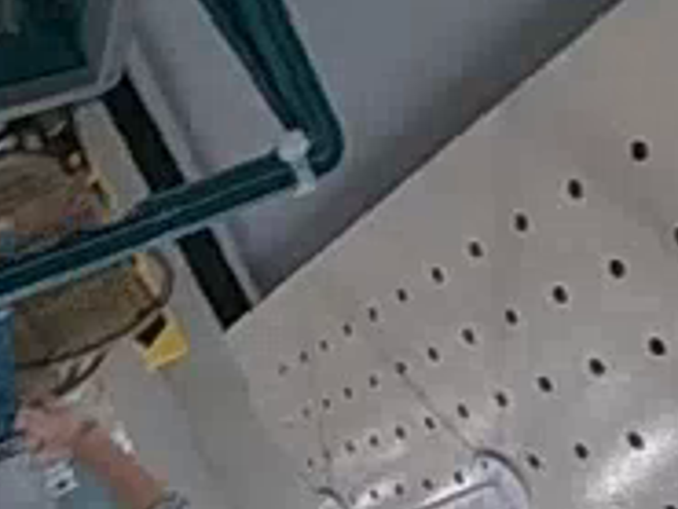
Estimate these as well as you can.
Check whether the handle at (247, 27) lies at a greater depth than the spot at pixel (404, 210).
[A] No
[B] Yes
[A] No
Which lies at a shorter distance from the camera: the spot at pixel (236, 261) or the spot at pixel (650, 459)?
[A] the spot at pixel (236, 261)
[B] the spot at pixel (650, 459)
[B] the spot at pixel (650, 459)
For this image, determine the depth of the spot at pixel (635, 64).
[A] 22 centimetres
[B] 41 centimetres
[A] 22 centimetres
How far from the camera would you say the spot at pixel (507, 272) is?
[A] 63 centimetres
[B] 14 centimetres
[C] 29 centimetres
[C] 29 centimetres
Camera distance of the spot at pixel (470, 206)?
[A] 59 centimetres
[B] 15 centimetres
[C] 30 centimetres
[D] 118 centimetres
[C] 30 centimetres
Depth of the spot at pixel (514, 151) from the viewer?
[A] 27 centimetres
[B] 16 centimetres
[A] 27 centimetres
